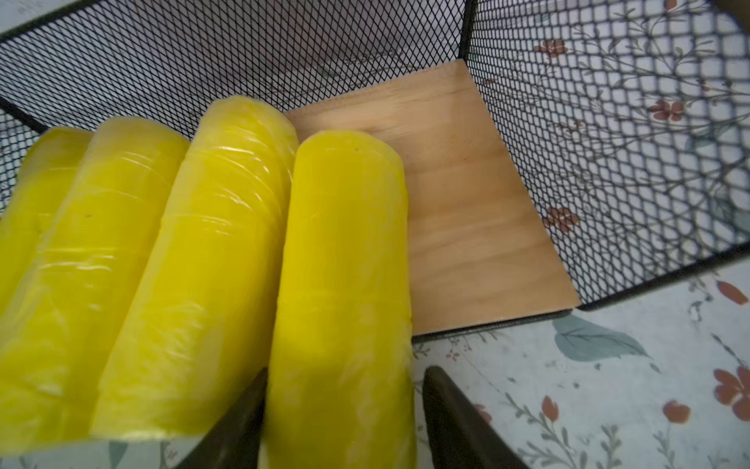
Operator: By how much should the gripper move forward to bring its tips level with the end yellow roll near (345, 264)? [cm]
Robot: 0.7cm.
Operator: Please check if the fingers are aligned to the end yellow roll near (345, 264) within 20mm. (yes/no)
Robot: No.
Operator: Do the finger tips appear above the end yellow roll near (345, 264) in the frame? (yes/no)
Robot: No.
